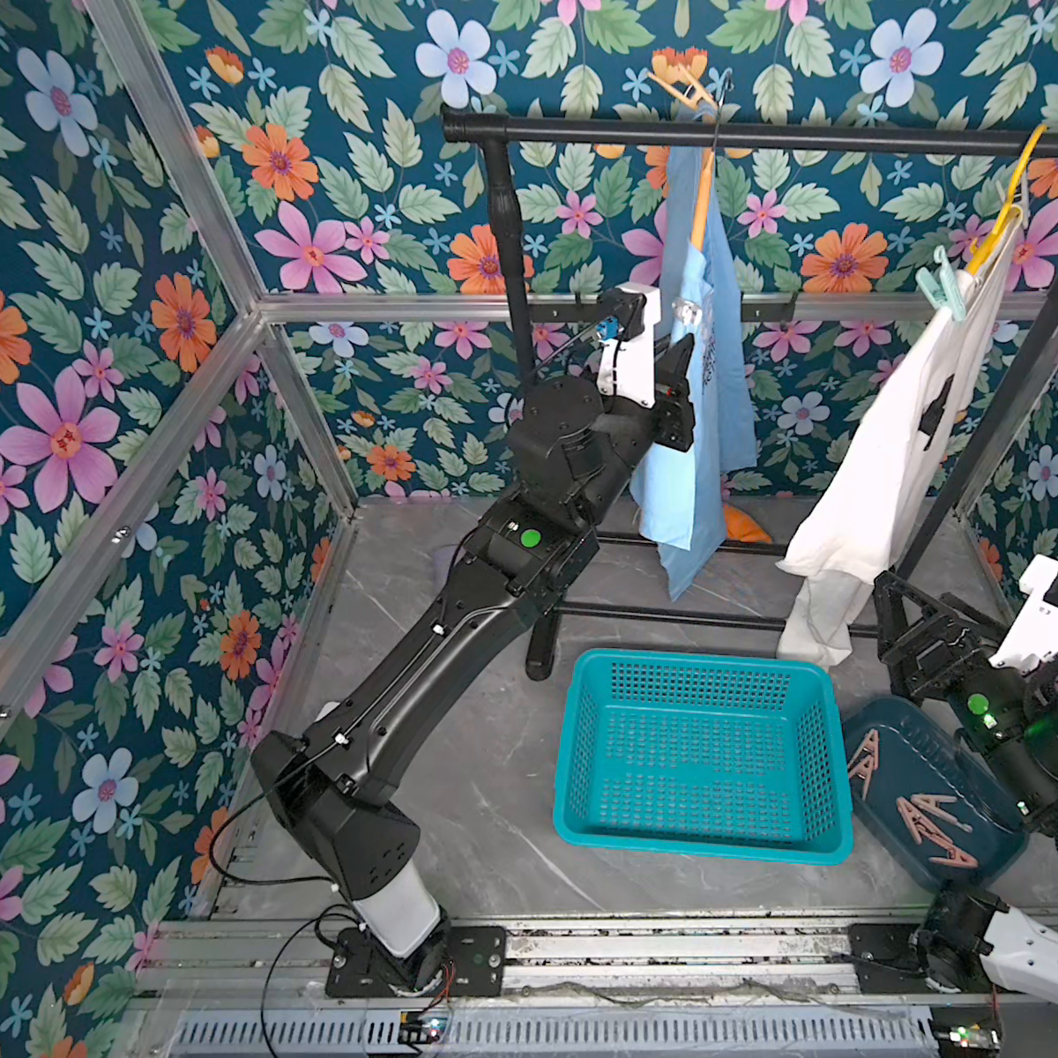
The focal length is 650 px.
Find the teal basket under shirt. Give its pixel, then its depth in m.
(742, 765), 0.902 m
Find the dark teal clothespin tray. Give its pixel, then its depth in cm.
(912, 776), 89.0 cm
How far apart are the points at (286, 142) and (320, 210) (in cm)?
8.0
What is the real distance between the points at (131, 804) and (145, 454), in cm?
40.4
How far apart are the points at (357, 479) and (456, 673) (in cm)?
88.6
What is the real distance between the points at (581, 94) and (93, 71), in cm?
51.9
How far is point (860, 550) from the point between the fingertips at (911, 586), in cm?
14.9
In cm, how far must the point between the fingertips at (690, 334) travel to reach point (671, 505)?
16.6
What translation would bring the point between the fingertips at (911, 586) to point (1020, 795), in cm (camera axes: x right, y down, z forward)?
1.9, 14.1, -12.9
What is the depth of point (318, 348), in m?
1.015
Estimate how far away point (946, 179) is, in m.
0.830
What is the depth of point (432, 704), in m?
0.456
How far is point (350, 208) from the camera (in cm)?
84.9
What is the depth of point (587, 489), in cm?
50.7
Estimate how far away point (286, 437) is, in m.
1.076
